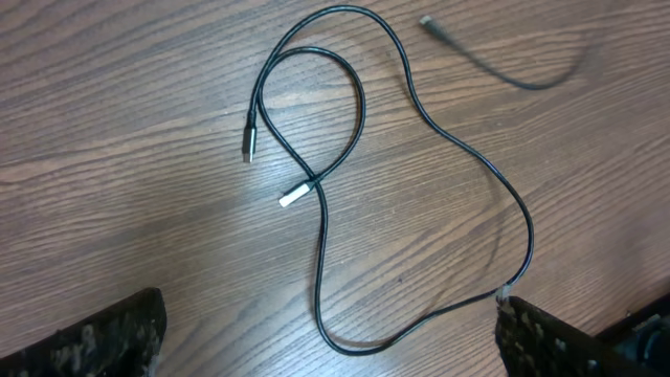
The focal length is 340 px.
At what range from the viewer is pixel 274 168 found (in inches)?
11.72

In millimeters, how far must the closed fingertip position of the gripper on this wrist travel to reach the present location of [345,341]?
254

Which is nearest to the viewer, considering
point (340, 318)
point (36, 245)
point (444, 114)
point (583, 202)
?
point (36, 245)

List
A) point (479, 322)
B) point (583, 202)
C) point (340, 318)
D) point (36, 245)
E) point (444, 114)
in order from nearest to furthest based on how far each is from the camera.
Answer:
point (36, 245)
point (340, 318)
point (444, 114)
point (479, 322)
point (583, 202)

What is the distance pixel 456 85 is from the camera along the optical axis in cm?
34.5

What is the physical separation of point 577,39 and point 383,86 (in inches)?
9.86

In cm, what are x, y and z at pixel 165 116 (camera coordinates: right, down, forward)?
(-13.7, -5.8, 27.2)

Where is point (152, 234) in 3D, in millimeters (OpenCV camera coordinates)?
(-148, 36, 273)

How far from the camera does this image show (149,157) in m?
0.270

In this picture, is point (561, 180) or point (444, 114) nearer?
point (444, 114)

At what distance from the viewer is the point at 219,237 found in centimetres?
28.7

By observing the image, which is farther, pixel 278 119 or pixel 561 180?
pixel 561 180

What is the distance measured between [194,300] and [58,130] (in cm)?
16.7

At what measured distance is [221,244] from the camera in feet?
0.946

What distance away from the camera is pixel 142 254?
272mm

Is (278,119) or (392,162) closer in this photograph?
(278,119)

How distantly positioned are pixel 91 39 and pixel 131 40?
0.027 meters

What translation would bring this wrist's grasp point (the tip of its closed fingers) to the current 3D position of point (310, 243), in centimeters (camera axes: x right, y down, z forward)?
(-2.2, 1.6, 21.4)

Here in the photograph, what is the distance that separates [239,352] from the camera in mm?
296

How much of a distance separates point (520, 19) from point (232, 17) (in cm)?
29.9

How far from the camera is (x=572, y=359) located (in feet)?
0.223

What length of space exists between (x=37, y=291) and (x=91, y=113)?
0.459ft

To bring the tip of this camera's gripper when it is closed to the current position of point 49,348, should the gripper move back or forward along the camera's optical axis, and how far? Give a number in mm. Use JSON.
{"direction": "back", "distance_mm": 35}

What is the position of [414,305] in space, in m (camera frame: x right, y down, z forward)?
(0.078, 0.117, 0.342)

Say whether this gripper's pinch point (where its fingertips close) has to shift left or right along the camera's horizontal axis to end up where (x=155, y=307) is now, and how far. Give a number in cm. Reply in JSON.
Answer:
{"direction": "left", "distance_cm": 4.8}

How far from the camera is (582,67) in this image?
389 millimetres

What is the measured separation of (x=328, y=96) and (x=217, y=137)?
104 millimetres
